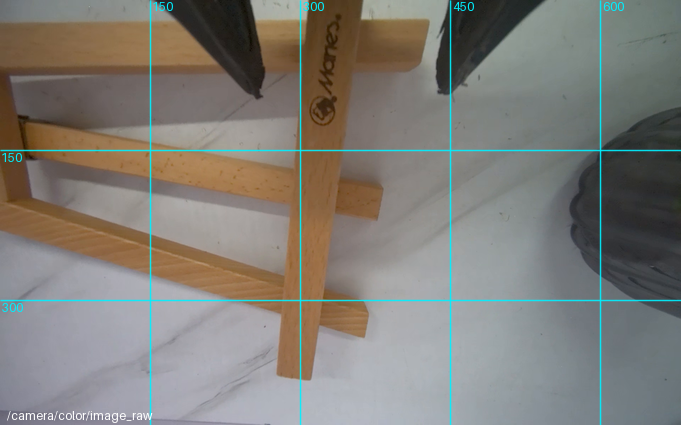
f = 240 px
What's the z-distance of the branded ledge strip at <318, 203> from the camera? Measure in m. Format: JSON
{"answer_m": 0.111}
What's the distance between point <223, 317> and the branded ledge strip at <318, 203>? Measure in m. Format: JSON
{"answer_m": 0.136}
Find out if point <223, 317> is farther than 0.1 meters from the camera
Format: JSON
{"answer": true}
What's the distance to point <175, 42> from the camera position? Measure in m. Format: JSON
{"answer_m": 0.117}
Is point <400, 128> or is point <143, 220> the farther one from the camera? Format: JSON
{"answer": "point <143, 220>"}
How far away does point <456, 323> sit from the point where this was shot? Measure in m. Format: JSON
{"answer_m": 0.177}
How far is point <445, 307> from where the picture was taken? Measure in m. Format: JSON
{"answer_m": 0.174}
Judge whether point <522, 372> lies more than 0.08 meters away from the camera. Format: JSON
{"answer": true}
